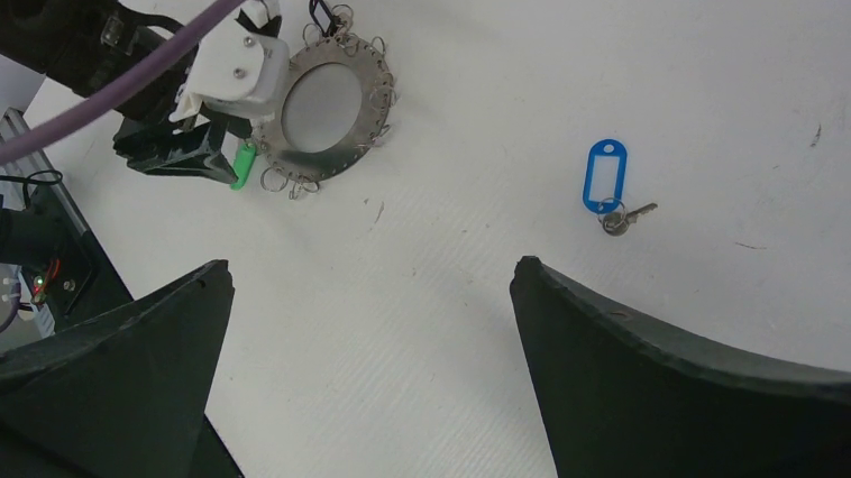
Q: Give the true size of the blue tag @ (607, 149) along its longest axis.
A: 4.9 cm
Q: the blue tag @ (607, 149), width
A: 2.2 cm
